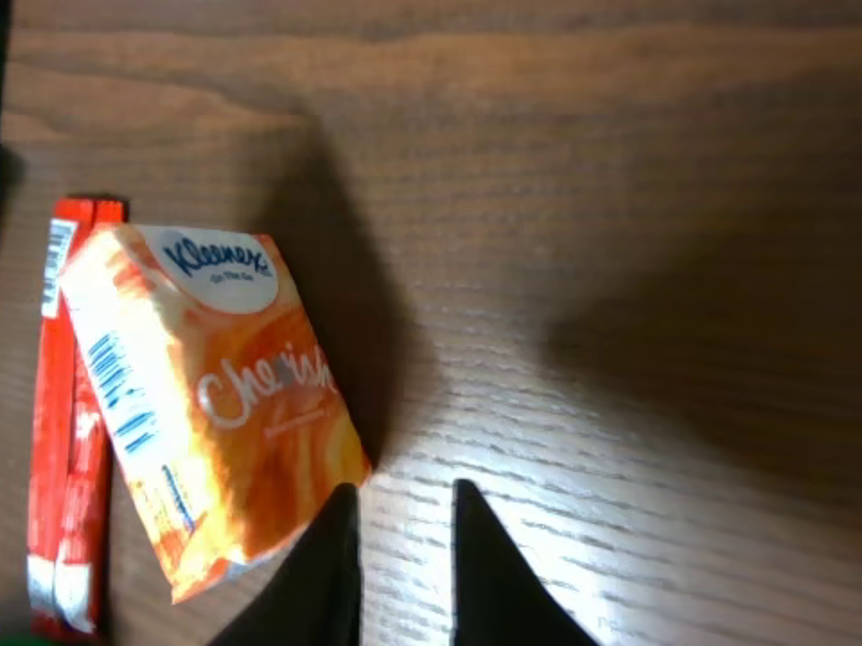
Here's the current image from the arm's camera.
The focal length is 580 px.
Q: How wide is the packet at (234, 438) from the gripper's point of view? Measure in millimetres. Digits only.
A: 51
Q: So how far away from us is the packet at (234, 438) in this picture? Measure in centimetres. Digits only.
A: 11.4
